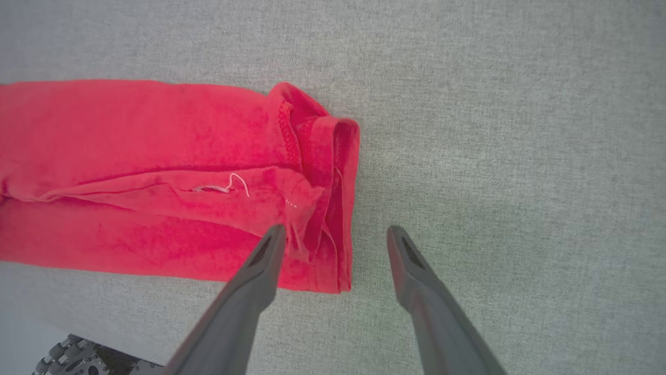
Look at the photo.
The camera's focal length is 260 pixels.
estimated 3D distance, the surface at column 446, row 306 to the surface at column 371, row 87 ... 12 cm.
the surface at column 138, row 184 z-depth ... 16 cm.
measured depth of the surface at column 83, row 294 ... 19 cm.
